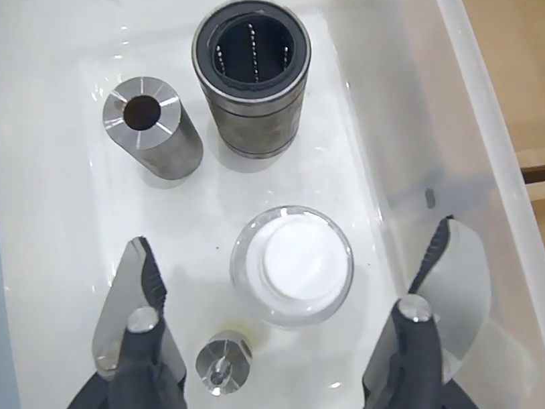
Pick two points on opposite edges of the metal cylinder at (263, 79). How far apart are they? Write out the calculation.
Real span ≈ 4.7 cm
Edges: (194, 67), (304, 87)
Apparent span = sqrt((304 - 194)^2 + (87 - 67)^2) = 112 px
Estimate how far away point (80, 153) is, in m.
0.201
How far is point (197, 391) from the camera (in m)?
0.186
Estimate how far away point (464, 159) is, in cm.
11.7
